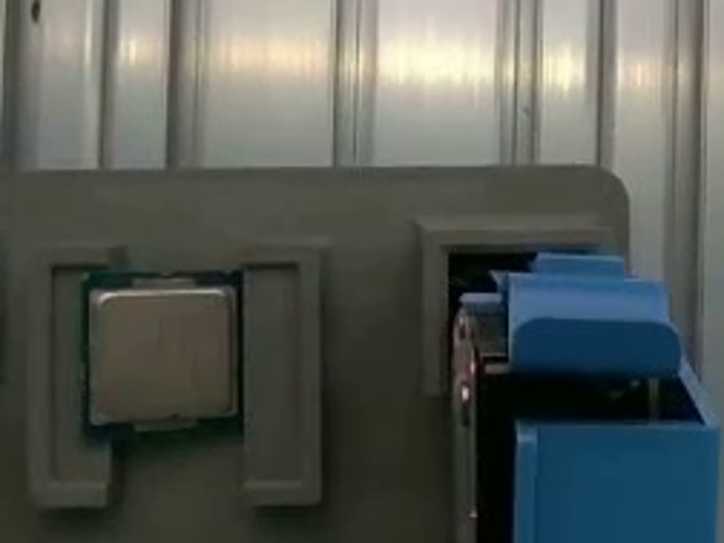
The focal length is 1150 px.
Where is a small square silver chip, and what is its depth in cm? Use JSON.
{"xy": [162, 334], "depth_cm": 25.4}
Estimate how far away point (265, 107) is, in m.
0.274
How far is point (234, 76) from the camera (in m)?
0.274
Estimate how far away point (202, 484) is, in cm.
26.2
